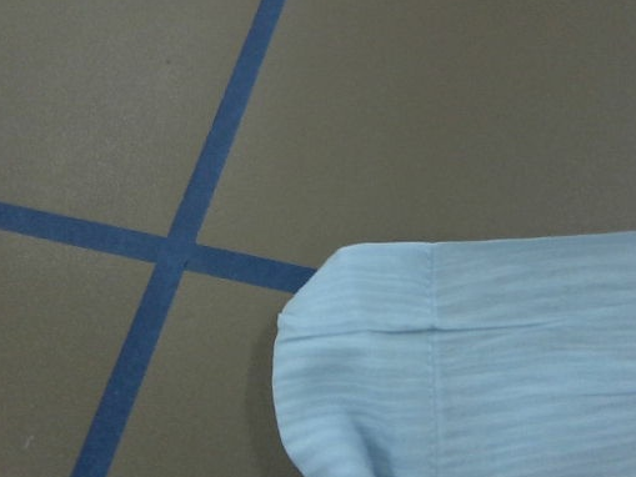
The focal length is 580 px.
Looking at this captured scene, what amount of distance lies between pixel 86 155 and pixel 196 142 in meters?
0.04

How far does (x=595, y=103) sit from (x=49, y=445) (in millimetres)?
218

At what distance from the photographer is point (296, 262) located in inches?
7.55

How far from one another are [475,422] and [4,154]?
0.19 meters

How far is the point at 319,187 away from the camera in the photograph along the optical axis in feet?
0.67

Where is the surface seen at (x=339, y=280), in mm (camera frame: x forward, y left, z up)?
(182, -7, -13)

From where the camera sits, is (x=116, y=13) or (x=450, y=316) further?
(x=116, y=13)

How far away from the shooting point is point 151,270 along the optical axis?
0.633ft

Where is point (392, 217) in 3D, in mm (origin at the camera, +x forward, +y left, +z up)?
(198, -26, 7)

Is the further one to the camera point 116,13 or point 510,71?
point 116,13

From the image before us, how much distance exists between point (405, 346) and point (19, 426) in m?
0.12

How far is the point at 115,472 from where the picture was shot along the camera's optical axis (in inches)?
6.51

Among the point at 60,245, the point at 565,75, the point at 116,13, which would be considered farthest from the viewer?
the point at 116,13

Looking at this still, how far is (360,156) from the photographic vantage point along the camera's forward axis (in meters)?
0.21

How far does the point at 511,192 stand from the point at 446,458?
0.302 feet

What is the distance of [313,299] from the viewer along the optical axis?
0.18m

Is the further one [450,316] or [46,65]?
[46,65]

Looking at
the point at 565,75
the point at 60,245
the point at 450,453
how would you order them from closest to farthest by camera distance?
1. the point at 450,453
2. the point at 60,245
3. the point at 565,75

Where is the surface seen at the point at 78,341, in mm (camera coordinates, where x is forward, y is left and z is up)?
(183, 75, -32)

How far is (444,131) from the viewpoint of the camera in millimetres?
212

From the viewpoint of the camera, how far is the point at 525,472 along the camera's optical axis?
6.17 inches

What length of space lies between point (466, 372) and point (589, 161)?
91 millimetres

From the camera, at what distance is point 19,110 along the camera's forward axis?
225mm
